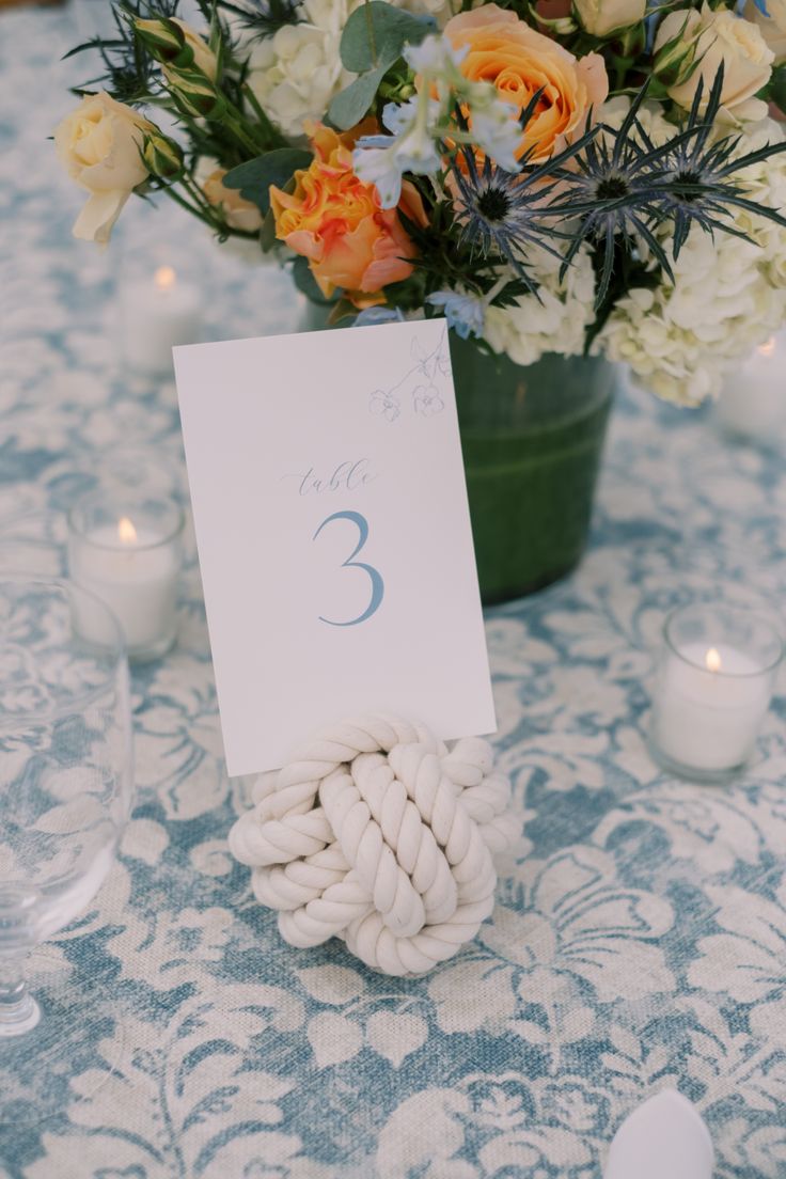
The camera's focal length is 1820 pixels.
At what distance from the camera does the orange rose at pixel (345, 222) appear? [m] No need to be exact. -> 0.73 metres
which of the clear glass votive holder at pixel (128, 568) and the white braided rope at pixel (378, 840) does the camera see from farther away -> the clear glass votive holder
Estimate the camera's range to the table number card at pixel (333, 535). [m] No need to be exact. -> 0.75 metres
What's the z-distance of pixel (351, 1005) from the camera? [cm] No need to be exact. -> 73 centimetres
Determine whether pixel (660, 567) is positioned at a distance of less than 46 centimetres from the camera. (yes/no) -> no
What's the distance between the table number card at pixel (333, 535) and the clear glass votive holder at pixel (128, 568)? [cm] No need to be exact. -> 17 centimetres
